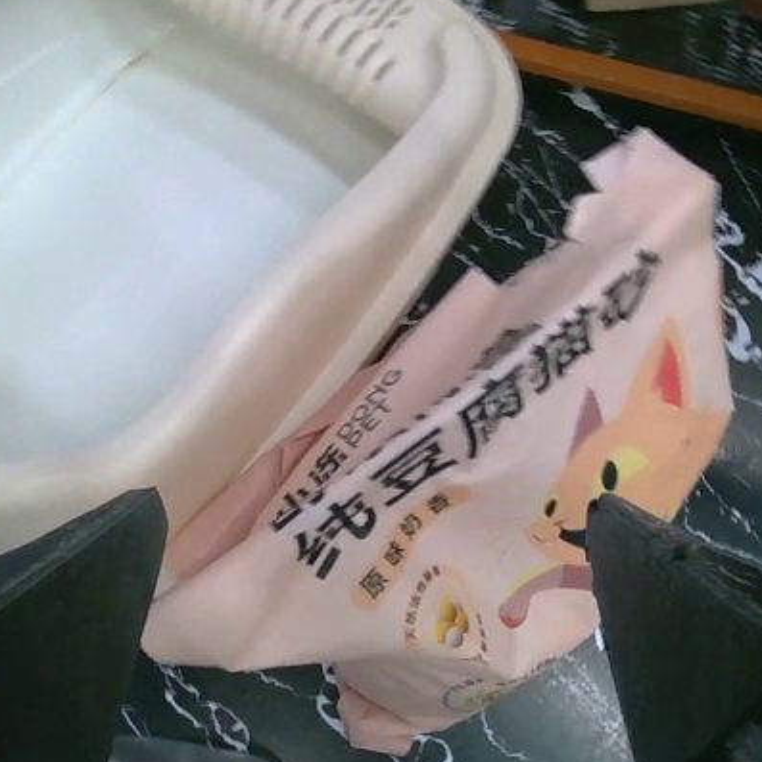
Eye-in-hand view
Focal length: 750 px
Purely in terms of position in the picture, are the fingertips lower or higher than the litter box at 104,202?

The fingertips are lower in the picture.

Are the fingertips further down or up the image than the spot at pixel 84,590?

In the image, the fingertips appear further up.

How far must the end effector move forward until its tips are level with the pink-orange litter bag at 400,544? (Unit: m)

The pink-orange litter bag at 400,544 is 0.045 m ahead.

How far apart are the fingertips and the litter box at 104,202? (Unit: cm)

Estimated at 35.9 cm.

